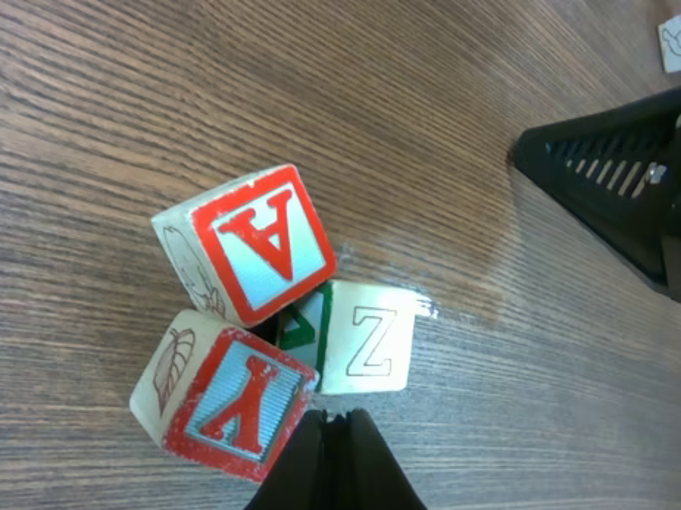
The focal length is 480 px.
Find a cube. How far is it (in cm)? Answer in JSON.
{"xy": [219, 397], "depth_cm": 10.5}
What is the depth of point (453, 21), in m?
0.187
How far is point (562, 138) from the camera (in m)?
0.189
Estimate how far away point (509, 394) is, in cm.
21.8
